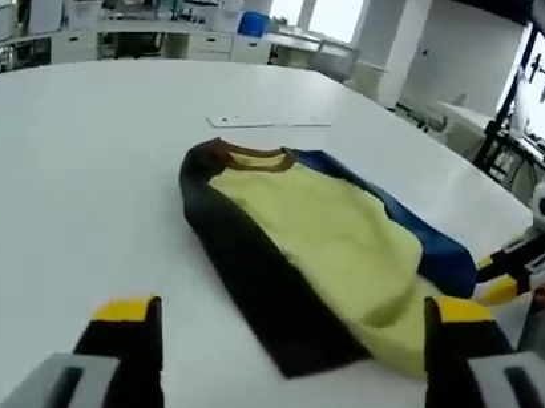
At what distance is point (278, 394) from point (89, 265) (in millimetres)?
198

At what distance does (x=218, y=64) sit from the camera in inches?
38.12

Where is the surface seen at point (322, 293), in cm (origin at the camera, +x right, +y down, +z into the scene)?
(4.0, 7.4, 22.0)

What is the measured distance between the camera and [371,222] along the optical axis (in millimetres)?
332

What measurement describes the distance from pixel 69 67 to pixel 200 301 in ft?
3.06

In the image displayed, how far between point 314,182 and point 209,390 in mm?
316

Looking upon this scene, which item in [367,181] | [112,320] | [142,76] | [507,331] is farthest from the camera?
[142,76]

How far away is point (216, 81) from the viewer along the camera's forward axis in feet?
2.46

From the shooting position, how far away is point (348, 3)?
4.76m

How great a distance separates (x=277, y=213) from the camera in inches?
13.17

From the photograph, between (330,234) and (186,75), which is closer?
(330,234)

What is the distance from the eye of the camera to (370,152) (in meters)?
0.58

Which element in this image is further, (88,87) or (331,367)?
(88,87)

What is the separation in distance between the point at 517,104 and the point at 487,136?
0.736 feet

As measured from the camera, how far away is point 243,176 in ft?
1.26

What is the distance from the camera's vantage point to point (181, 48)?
7.032 ft

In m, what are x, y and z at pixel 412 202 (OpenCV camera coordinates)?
(0.240, 0.001, 0.440)

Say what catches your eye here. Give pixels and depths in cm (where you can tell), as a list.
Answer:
- thin flat strip (266, 122): 56.9 cm
- white table (13, 178)
